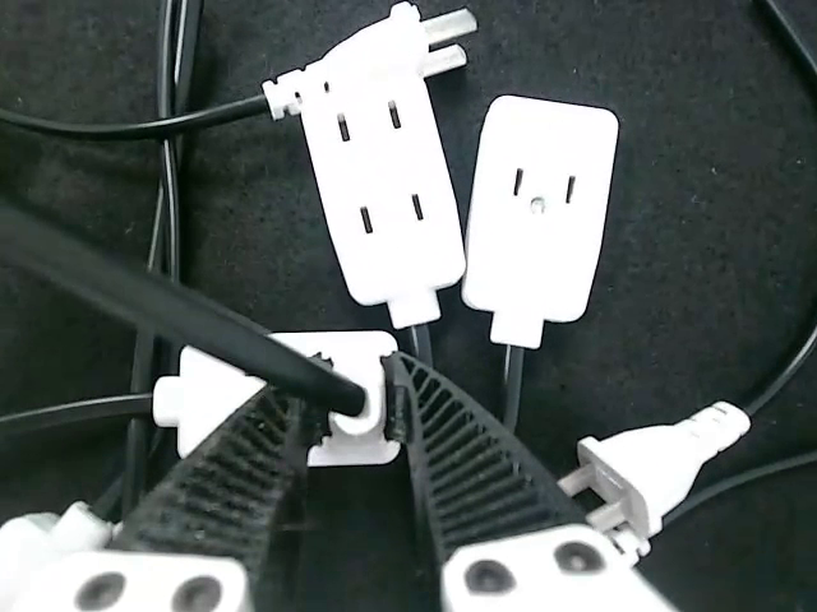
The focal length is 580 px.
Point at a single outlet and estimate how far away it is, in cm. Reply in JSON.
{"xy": [541, 212], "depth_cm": 13.0}
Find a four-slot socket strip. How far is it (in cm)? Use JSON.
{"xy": [383, 203], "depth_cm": 12.9}
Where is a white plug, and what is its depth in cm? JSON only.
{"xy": [199, 389], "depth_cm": 12.1}
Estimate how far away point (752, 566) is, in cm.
14.2
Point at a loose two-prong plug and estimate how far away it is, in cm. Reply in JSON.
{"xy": [651, 466], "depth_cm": 12.9}
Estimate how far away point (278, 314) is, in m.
0.146
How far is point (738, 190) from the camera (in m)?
0.149
